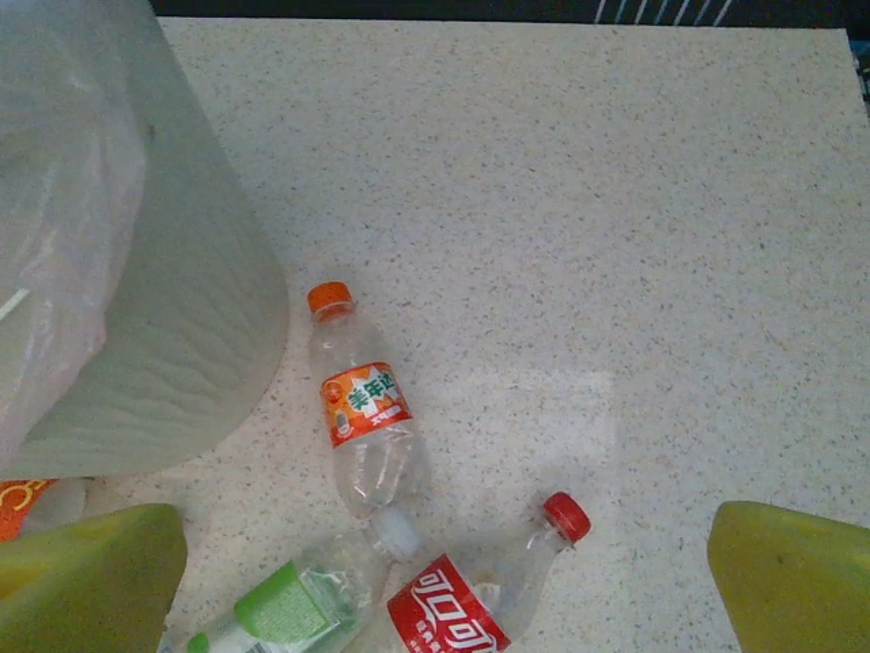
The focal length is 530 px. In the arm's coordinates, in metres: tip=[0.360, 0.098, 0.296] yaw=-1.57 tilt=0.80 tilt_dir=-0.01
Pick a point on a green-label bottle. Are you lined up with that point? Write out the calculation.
Green-label bottle: pixel (292, 599)
Where the gripper would land if lowered straight down: (440, 525)
Gap right in the picture ≈ -0.082 m
Gap up in the picture ≈ -0.038 m
Picture right, in the arm's axes = (cos(yaw), sin(yaw)) = (cos(-1.57), sin(-1.57)) = (0.001, -1.000)
Picture up, in the arm's axes = (-sin(yaw), cos(yaw)) = (1.000, 0.001)
Move = gap right × picture right + gap up × picture up = -0.082 × (0.001, -1.000) + (-0.038) × (1.000, 0.001) = (-0.038, 0.082) m
New position = tip + move = (0.360, 0.098) + (-0.038, 0.082) = (0.322, 0.180) m
Length of the move = √((-0.038)² + 0.082²) = 0.090 m
Lined up (within 0.02 m)? 0.090 ≥ 0.02, so no
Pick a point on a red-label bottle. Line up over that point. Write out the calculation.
Red-label bottle: pixel (468, 592)
Where the gripper would land if lowered straight down: (440, 525)
Gap right in the picture ≈ 0.015 m
Gap up in the picture ≈ -0.035 m
Picture right, in the arm's axes = (cos(yaw), sin(yaw)) = (cos(-1.57), sin(-1.57)) = (0.001, -1.000)
Picture up, in the arm's axes = (-sin(yaw), cos(yaw)) = (1.000, 0.001)
Move = gap right × picture right + gap up × picture up = 0.015 × (0.001, -1.000) + (-0.035) × (1.000, 0.001) = (-0.035, -0.015) m
New position = tip + move = (0.360, 0.098) + (-0.035, -0.015) = (0.325, 0.083) m
Length of the move = √((-0.035)² + (-0.015)²) = 0.038 m
Lined up before the move (within 0.02 m)? 0.038 ≥ 0.02, so no
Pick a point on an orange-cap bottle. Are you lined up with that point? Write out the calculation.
Orange-cap bottle: pixel (360, 407)
Where the gripper would land if lowered straight down: (440, 525)
Gap right in the picture ≈ -0.048 m
Gap up in the picture ≈ 0.069 m
Picture right, in the arm's axes = (cos(yaw), sin(yaw)) = (cos(-1.57), sin(-1.57)) = (0.001, -1.000)
Picture up, in the arm's axes = (-sin(yaw), cos(yaw)) = (1.000, 0.001)
Move = gap right × picture right + gap up × picture up = -0.048 × (0.001, -1.000) + 0.069 × (1.000, 0.001) = (0.069, 0.048) m
New position = tip + move = (0.360, 0.098) + (0.069, 0.048) = (0.429, 0.146) m
Length of the move = √(0.069² + 0.048²) = 0.084 m
Lined up (within 0.02 m)? 0.084 ≥ 0.02, so no
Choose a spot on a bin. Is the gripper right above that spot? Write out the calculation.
Bin: pixel (163, 339)
Where the gripper would land if lowered straight down: (440, 525)
Gap right in the picture ≈ -0.116 m
Gap up in the picture ≈ 0.075 m
Picture right, in the arm's axes = (cos(yaw), sin(yaw)) = (cos(-1.57), sin(-1.57)) = (0.001, -1.000)
Picture up, in the arm's axes = (-sin(yaw), cos(yaw)) = (1.000, 0.001)
Move = gap right × picture right + gap up × picture up = -0.116 × (0.001, -1.000) + 0.075 × (1.000, 0.001) = (0.075, 0.116) m
New position = tip + move = (0.360, 0.098) + (0.075, 0.116) = (0.435, 0.214) m
Length of the move = √(0.075² + 0.116²) = 0.138 m
Lined up (within 0.02 m)? 0.138 ≥ 0.02, so no
